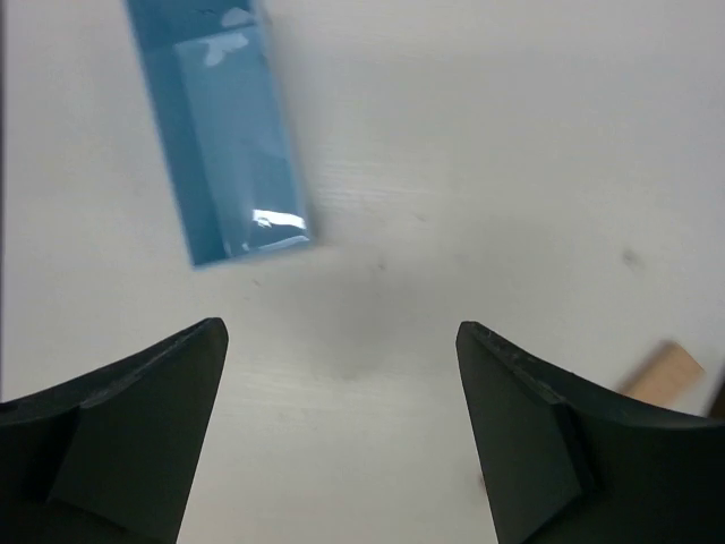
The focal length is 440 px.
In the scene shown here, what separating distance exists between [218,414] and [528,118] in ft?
1.067

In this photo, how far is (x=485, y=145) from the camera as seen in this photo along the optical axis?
323mm

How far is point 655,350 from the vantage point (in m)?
0.341

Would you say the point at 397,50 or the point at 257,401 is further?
the point at 257,401

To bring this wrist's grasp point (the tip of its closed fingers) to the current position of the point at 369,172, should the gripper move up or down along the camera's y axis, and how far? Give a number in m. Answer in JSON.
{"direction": "up", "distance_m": 0.095}

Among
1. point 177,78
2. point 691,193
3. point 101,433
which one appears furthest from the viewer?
point 691,193

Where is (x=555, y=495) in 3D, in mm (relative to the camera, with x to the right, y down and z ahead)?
(35, 38, 78)

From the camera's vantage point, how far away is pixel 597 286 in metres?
0.335

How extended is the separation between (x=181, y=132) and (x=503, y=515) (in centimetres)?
29.6

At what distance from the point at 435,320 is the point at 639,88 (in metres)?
0.225

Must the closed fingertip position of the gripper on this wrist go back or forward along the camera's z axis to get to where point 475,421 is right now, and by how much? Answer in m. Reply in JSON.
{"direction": "back", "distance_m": 0.019}

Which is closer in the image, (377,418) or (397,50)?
(397,50)

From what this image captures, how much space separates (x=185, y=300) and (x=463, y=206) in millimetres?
222

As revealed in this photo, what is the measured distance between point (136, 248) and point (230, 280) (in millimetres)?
75

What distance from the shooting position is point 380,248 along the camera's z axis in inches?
13.07

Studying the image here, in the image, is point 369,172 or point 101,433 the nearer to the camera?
point 101,433

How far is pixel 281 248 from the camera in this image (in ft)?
1.089

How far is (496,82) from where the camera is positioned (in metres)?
0.318

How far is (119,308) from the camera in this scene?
1.107ft

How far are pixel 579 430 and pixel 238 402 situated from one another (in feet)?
1.030

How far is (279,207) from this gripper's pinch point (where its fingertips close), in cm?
19.8

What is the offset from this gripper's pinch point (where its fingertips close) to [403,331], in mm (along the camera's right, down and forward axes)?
(40, 23, 190)

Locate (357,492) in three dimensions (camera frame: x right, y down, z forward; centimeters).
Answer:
(-0.1, 17.2, 35.5)

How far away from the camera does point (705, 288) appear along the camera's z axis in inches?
13.21

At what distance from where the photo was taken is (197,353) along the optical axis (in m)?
0.126

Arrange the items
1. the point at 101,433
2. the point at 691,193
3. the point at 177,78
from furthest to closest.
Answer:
the point at 691,193
the point at 177,78
the point at 101,433

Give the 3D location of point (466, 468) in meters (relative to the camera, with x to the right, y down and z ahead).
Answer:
(0.086, 0.152, 0.352)
